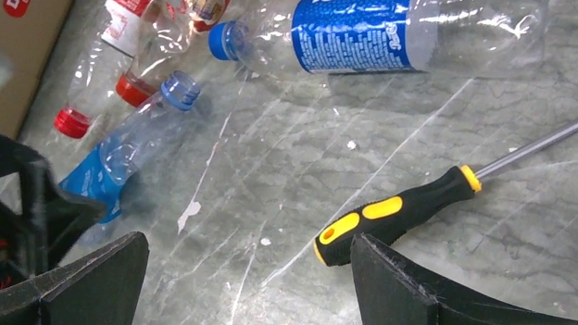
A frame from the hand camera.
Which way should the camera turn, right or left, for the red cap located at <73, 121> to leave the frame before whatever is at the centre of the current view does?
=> right
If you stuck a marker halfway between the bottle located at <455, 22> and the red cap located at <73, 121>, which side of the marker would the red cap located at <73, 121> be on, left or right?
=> left
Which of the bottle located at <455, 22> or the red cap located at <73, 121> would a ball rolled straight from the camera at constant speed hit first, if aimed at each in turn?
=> the bottle
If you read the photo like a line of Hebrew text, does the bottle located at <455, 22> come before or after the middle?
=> before
